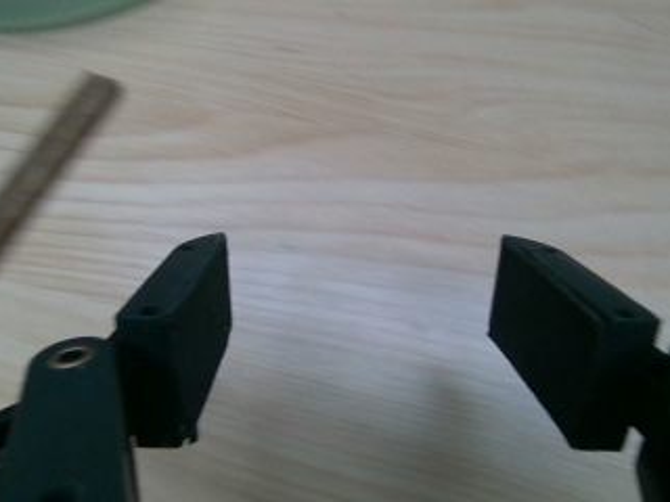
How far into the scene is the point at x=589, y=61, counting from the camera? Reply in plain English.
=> The z-distance from the camera to the point at x=589, y=61 is 7.5 in.
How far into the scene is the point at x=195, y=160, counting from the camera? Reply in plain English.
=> The z-distance from the camera to the point at x=195, y=160 is 6.4 in.
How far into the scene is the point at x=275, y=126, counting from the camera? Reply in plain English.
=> The z-distance from the camera to the point at x=275, y=126 is 6.7 in.
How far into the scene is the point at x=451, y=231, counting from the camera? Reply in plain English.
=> The z-distance from the camera to the point at x=451, y=231 is 5.8 in.
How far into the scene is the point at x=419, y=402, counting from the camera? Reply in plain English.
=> The z-distance from the camera to the point at x=419, y=402 is 4.7 in.
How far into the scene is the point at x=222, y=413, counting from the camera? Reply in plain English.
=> The z-distance from the camera to the point at x=222, y=413 is 4.6 in.
